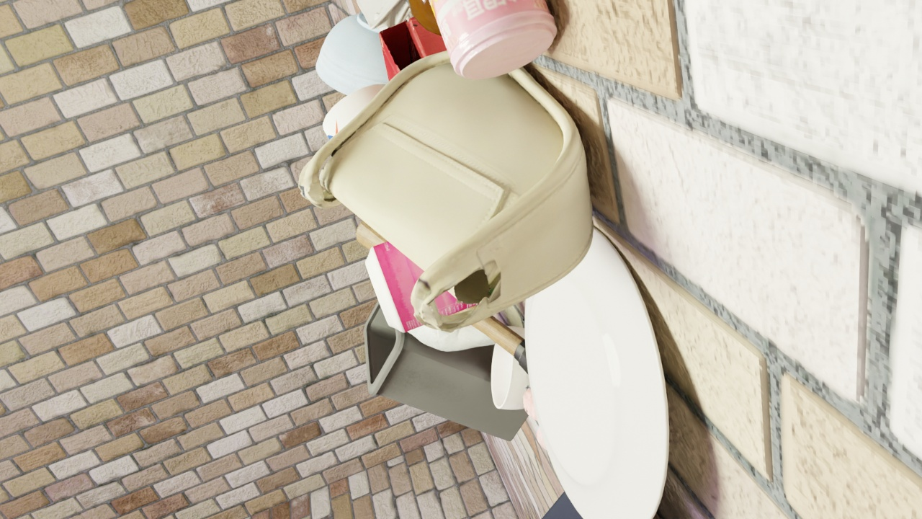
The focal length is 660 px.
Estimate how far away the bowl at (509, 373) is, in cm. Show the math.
Edge pixels: (510, 326), (509, 410)
Actual span across the view ≈ 10.5 cm
Apparent span = sqrt((510 - 509)^2 + (410 - 326)^2) = 84 px
Depth = focal length * actual span / apparent span = 660 * 10.5 / 84 = 82.5 cm
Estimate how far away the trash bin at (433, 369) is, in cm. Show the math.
Edge pixels: (365, 353), (525, 412)
Actual span across the view ≈ 24.8 cm
Apparent span = sqrt((525 - 365)^2 + (412 - 353)^2) = 171 px
Depth = focal length * actual span / apparent span = 660 * 24.8 / 171 = 95.7 cm
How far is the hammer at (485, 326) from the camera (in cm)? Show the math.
Edge pixels: (358, 225), (526, 356)
Actual span across the view ≈ 23.8 cm
Apparent span = sqrt((526 - 358)^2 + (356 - 225)^2) = 213 px
Depth = focal length * actual span / apparent span = 660 * 23.8 / 213 = 73.7 cm
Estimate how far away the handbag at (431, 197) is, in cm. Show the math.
Edge pixels: (382, 87), (561, 279)
Actual span across the view ≈ 18.8 cm
Apparent span = sqrt((561 - 382)^2 + (279 - 87)^2) = 262 px
Depth = focal length * actual span / apparent span = 660 * 18.8 / 262 = 47.4 cm
